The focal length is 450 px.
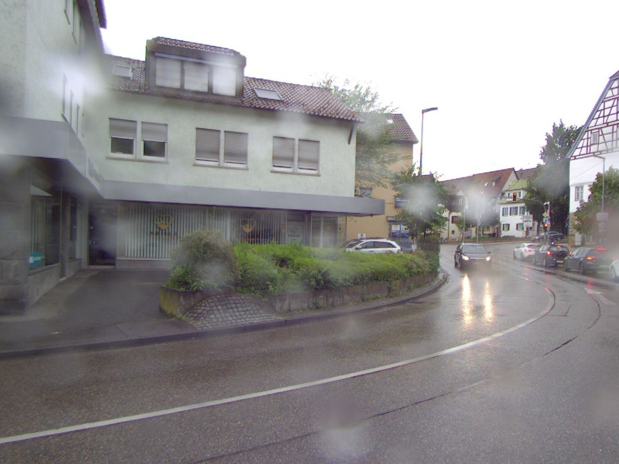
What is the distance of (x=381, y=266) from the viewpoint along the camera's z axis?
13.6m

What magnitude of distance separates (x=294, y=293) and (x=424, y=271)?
832 cm

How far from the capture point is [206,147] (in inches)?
745

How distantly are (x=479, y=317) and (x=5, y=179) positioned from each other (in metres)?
9.86

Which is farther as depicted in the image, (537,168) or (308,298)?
(537,168)

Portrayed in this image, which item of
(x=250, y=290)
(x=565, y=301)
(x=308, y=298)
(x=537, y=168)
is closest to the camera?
(x=250, y=290)

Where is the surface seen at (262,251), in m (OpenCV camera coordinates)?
(-1.33, 0.54, 12.92)

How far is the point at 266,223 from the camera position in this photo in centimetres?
2823

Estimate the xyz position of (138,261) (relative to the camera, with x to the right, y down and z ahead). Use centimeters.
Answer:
(-674, 113, 1790)

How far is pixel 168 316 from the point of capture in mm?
9123

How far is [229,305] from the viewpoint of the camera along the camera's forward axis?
9358 millimetres

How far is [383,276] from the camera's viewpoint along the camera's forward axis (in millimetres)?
13893

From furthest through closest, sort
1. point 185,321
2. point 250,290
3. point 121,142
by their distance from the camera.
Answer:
point 121,142
point 250,290
point 185,321

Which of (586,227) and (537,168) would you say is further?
(537,168)

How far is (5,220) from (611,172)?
47233 millimetres

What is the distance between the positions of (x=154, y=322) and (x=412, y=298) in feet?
25.1

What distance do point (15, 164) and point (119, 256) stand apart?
9.45 m

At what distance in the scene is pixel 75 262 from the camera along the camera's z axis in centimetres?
1666

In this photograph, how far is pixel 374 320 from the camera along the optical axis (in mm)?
13207

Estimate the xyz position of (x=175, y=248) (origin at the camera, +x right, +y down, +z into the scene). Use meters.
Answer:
(-2.86, 0.35, 9.72)

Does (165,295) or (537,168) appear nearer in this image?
(165,295)

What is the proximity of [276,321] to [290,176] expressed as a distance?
1129 cm

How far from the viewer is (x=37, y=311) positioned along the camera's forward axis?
8787mm
